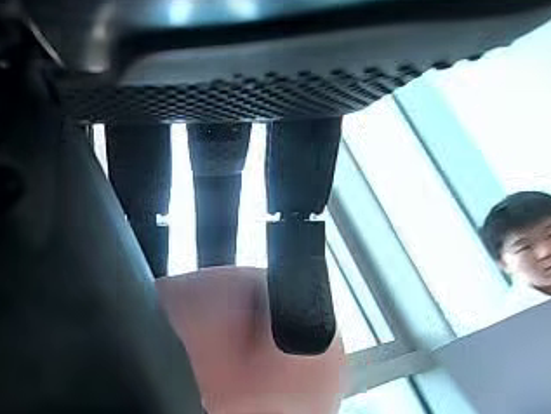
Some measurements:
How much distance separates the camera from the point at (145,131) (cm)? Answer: 12.2cm
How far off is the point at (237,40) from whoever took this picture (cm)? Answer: 5.9cm
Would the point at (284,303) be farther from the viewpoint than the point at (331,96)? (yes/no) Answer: yes
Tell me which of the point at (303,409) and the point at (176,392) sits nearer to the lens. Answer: the point at (176,392)
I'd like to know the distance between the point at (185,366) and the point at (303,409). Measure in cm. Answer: 9.2cm
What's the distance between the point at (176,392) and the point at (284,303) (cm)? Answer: 6.7cm
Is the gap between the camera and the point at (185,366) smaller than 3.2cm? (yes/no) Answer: no
